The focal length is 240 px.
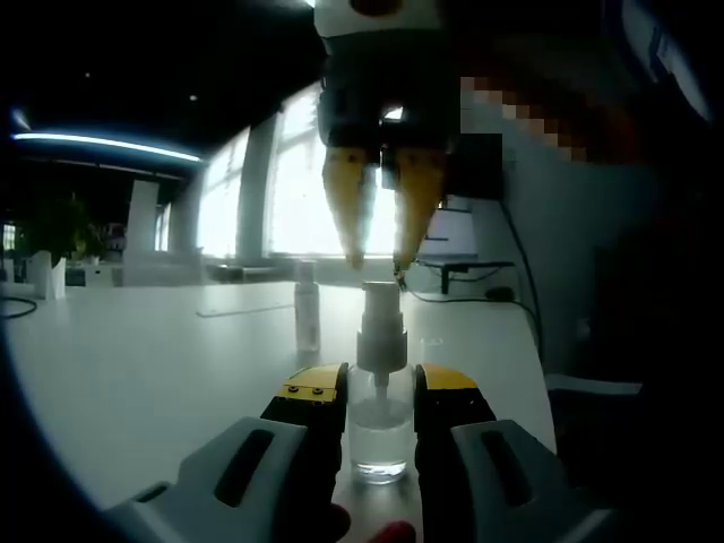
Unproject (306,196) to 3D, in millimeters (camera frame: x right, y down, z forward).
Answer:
(-544, -566, 1927)

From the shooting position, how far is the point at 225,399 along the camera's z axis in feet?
0.50

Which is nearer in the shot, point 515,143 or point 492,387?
point 492,387

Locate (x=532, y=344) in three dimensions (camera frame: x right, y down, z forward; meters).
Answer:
(0.230, 0.115, 0.272)

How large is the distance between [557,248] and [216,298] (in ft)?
4.44

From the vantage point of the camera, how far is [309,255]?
6.123ft

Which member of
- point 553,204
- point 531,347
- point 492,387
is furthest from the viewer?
point 553,204

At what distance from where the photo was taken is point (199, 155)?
2.87 meters

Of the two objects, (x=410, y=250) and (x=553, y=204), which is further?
(x=553, y=204)

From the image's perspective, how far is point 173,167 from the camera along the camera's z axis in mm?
2894

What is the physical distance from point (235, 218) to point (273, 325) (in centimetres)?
260.8

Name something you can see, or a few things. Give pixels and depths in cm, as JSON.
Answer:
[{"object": "bottle", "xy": [379, 424], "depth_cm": 8.9}]

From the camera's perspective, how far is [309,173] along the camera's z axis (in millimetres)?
1918

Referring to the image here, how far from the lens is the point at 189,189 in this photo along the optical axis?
3449 millimetres

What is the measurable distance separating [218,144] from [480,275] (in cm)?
382.2

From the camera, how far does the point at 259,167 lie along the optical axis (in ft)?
7.57

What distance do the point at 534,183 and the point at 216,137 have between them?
3760mm

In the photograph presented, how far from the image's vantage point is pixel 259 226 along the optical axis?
224.2 centimetres
